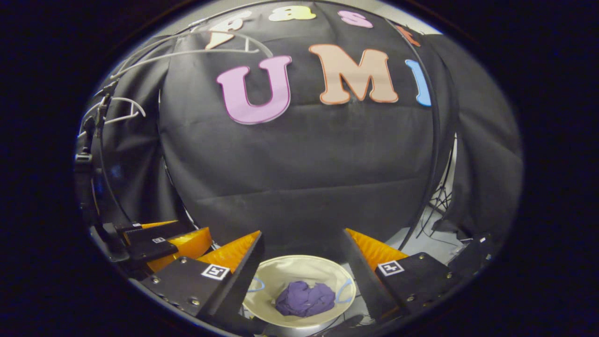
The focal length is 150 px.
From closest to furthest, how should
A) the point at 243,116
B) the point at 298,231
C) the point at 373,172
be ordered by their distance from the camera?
the point at 243,116 → the point at 373,172 → the point at 298,231

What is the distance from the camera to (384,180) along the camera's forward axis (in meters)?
0.587

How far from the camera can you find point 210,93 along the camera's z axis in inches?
17.90

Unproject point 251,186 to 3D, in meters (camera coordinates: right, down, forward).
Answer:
(-0.190, 0.063, 0.560)

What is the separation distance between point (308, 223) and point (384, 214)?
40.4 centimetres

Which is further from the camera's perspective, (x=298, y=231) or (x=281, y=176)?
(x=298, y=231)

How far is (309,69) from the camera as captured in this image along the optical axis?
0.419 m

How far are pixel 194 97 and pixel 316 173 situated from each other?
25.13 inches

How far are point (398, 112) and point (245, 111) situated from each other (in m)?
0.614

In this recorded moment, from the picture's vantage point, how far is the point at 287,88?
0.456 meters

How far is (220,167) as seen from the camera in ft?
1.752

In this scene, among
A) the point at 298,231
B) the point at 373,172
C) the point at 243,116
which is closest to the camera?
the point at 243,116

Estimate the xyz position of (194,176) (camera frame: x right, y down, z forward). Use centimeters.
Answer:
(-46.3, 1.9, 53.7)

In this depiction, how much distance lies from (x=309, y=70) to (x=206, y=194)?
0.694 meters

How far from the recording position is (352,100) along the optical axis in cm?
46.9

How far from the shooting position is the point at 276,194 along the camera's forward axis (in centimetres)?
57.5

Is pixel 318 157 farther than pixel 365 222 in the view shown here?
No

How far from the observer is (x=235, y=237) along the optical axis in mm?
626

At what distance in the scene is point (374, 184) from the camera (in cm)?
58.9

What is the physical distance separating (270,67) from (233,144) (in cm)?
36.9

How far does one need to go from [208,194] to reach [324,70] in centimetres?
72.1

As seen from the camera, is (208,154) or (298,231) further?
(298,231)

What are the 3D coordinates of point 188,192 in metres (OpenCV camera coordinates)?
(-0.509, 0.102, 0.537)
